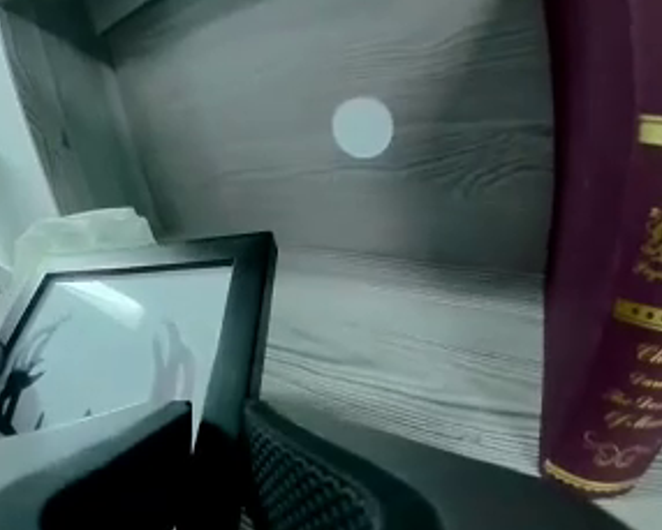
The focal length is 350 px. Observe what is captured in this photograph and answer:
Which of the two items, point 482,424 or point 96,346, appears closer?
point 96,346

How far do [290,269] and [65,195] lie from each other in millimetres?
275

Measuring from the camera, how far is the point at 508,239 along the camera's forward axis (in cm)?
26.3

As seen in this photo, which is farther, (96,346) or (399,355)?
(399,355)

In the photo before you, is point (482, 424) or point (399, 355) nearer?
point (482, 424)

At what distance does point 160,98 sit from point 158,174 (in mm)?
102

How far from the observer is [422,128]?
0.253 metres

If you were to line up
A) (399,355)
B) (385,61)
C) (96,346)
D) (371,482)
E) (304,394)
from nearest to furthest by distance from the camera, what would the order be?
(371,482)
(96,346)
(304,394)
(399,355)
(385,61)

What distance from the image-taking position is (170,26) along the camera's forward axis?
0.282m

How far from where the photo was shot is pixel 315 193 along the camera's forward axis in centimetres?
31.7

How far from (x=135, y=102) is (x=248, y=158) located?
180 mm

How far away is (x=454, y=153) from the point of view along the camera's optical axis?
0.252 m

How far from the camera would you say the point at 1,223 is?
929mm

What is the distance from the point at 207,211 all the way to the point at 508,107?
31.4 centimetres

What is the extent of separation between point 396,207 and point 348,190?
1.70 inches

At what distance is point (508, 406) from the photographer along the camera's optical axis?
172mm

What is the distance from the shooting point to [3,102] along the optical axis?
0.530m

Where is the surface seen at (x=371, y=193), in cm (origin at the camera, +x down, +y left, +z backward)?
(-5.9, -3.5, -29.5)

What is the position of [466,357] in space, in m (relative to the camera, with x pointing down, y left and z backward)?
(0.052, -0.078, -0.204)

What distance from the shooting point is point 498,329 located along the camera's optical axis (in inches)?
8.70

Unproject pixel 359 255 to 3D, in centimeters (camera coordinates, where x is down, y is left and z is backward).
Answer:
(-0.8, -2.6, -32.3)

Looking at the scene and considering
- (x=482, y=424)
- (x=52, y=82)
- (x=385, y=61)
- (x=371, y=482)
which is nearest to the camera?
(x=371, y=482)

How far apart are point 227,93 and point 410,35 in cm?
17.3
